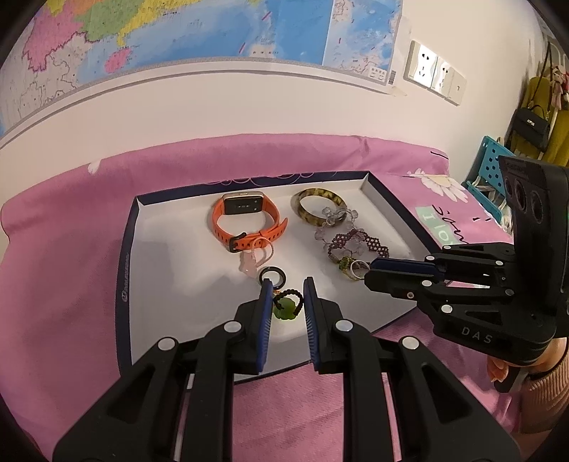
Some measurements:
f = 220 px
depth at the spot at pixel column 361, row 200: 0.287 m
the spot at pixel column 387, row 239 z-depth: 0.241 m
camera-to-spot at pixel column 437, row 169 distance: 0.478 m
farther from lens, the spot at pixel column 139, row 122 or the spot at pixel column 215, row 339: the spot at pixel column 139, row 122
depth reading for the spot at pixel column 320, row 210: 0.253 m
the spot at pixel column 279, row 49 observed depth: 0.219 m
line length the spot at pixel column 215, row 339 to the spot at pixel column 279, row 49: 0.319 m
